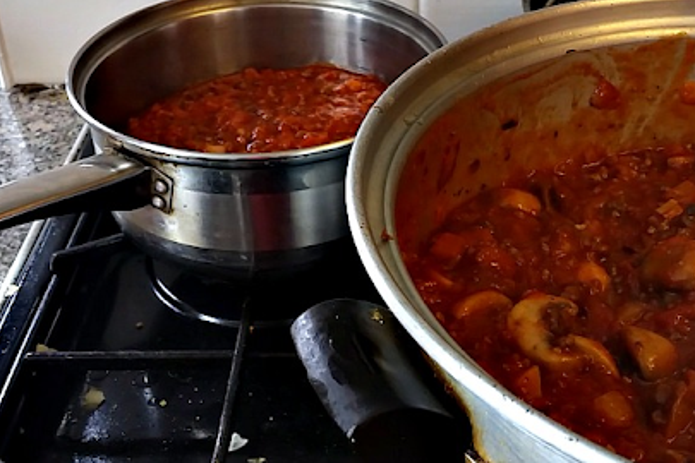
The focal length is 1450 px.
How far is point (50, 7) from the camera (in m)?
0.67
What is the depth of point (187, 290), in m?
0.55
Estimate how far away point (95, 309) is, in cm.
54.4
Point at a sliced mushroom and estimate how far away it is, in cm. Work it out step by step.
Pixel: (548, 340)
Edge pixels: (513, 307), (616, 372)
Span in pixels = sqrt((616 - 513)**2 + (372 - 307)**2) = 122 px
Real span ~ 4.0 cm
Depth = focal length * real span / span in pixels = 1450 * 4.0 / 122 = 47.5 cm
